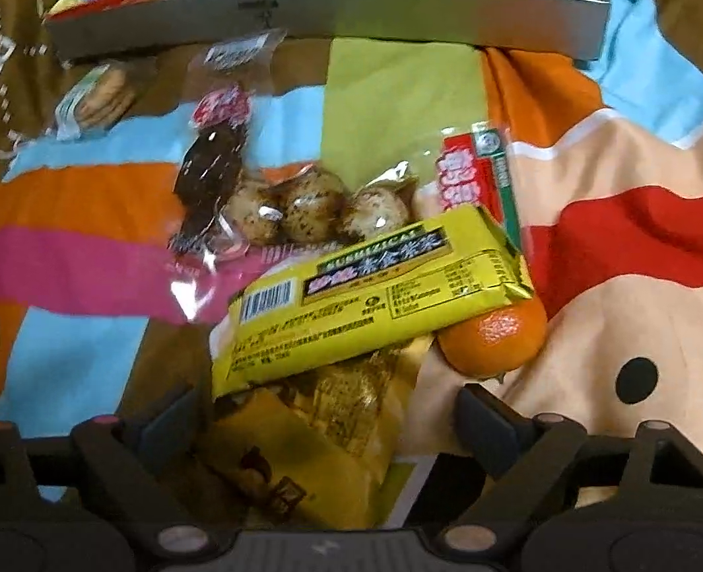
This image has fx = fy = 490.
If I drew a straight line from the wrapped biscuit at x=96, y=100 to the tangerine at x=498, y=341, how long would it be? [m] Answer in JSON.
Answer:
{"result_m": 0.247}
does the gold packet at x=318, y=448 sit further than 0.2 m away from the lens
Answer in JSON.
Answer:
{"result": false}
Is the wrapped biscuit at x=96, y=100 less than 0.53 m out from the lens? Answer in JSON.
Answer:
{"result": true}
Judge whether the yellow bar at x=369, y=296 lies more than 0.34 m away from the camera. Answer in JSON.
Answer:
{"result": false}
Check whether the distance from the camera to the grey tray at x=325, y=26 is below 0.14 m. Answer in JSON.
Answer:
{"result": false}
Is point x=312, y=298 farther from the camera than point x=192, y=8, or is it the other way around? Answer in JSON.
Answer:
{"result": "point x=192, y=8"}
